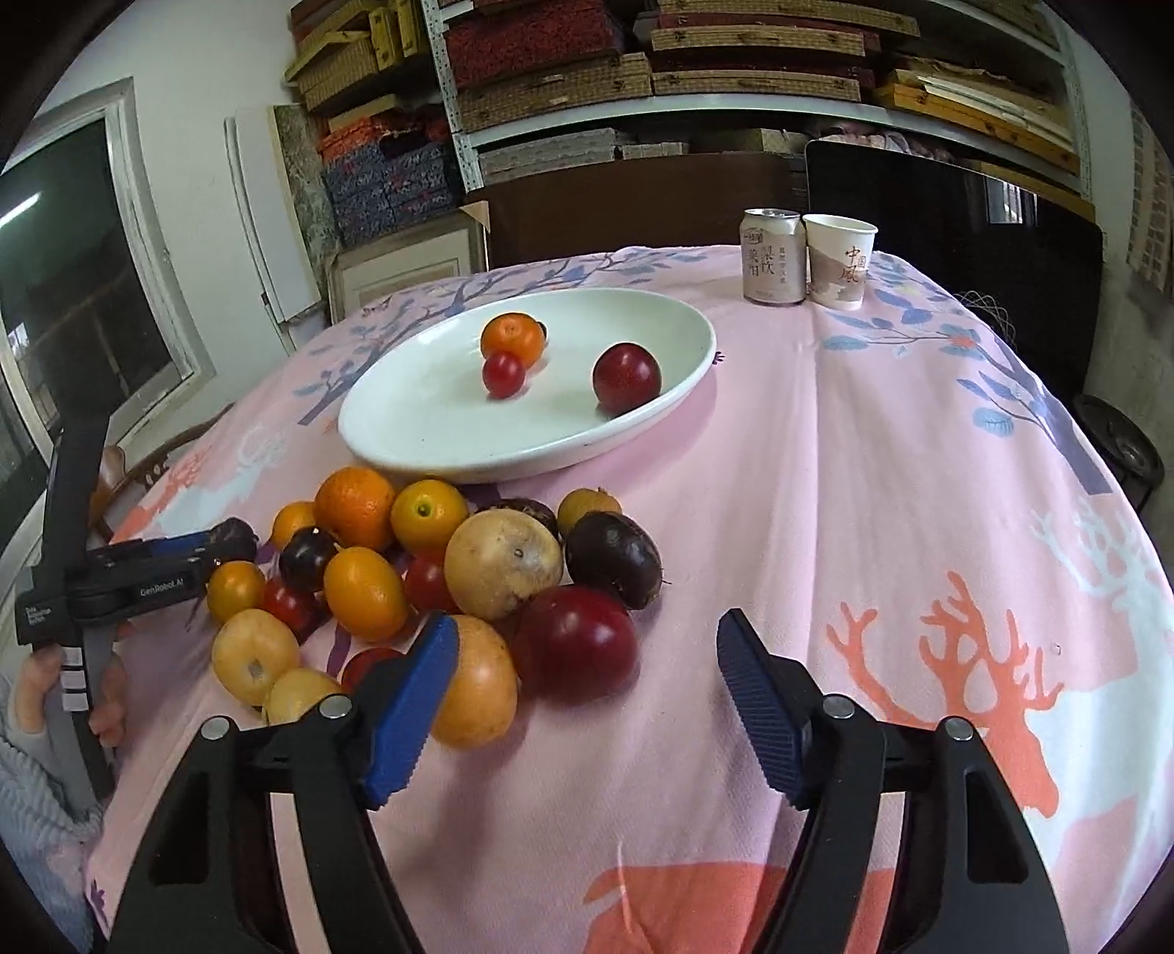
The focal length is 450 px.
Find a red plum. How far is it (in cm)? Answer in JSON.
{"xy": [577, 643], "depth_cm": 12.6}
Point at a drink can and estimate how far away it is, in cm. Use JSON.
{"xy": [771, 257], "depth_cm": 34.0}
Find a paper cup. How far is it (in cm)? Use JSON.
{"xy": [841, 261], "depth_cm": 31.1}
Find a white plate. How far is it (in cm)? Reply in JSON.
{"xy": [412, 434], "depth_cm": 27.5}
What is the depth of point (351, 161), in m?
1.06
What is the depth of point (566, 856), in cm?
10.2
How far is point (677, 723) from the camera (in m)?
0.13
